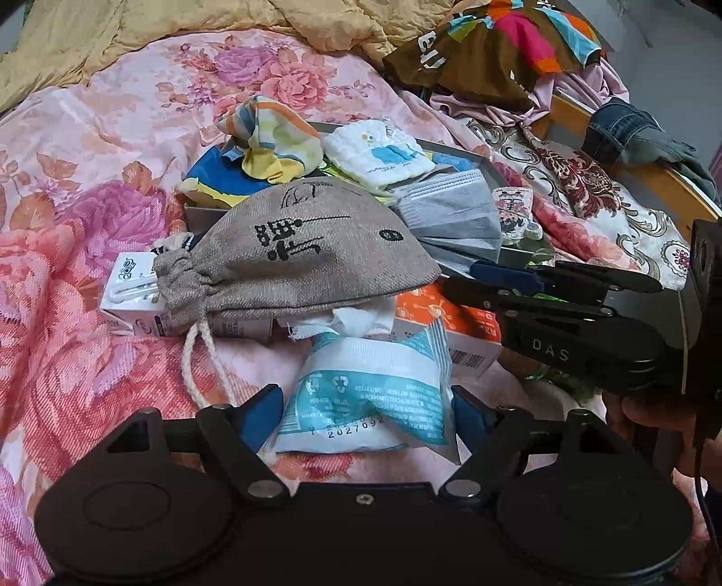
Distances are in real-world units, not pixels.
(1) Tell me how far it is between point 451,488 and point 416,154.
Solution: Looks like 0.410 m.
(2) Distance between point 207,129 and point 563,473 please
Solution: Just about 0.543 m.
(3) Guess how far point 204,133 is from the lens.
Solution: That's 0.400 m.
(4) Judge whether point 451,488 lies more than 0.04 m away from the camera. (yes/no)
Solution: Yes.
(5) Depth reading at point 596,293?
Solution: Somewhere near 0.178 m.
